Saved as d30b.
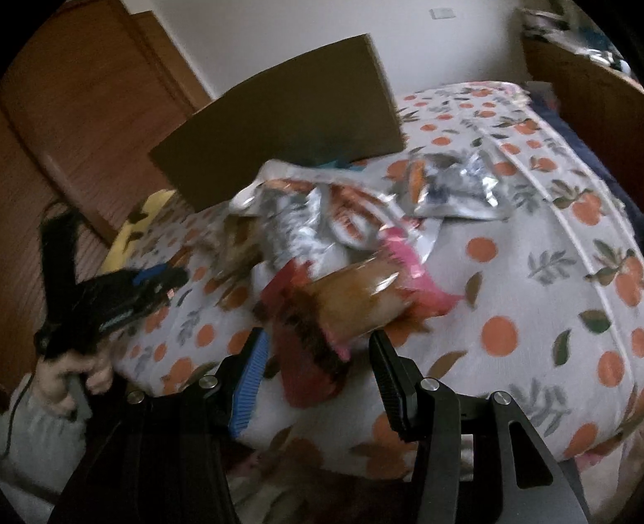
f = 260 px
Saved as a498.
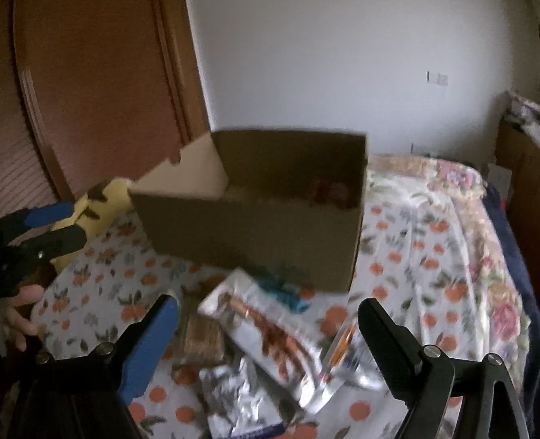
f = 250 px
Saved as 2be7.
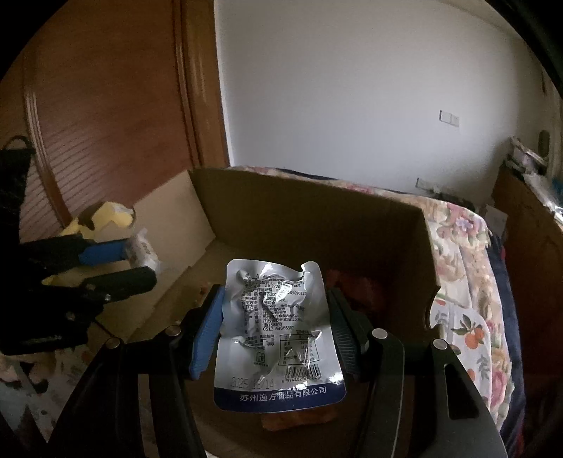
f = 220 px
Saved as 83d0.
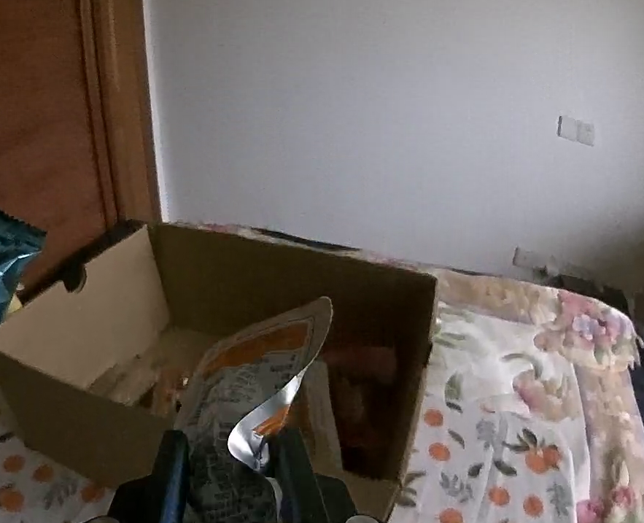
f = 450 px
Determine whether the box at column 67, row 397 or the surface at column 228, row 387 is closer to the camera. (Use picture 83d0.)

the surface at column 228, row 387

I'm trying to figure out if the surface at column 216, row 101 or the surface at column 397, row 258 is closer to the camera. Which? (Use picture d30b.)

the surface at column 397, row 258

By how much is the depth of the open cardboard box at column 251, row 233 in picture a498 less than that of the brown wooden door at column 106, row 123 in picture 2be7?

9.8 inches

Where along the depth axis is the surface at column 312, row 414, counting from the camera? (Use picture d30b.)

4.5 inches

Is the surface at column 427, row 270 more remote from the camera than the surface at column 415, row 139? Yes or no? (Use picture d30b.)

no

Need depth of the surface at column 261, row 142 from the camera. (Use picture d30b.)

9.7 inches

